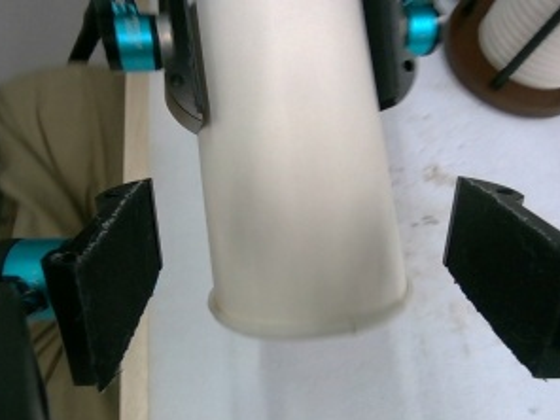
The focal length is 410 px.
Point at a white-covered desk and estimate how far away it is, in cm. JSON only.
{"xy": [436, 405], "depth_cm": 20.5}
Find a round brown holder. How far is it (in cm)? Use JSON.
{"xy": [521, 93], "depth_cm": 26.7}
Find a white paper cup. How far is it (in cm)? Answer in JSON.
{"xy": [294, 178], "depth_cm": 11.1}
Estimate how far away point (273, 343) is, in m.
0.211
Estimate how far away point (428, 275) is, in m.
0.229
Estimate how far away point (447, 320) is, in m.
0.221
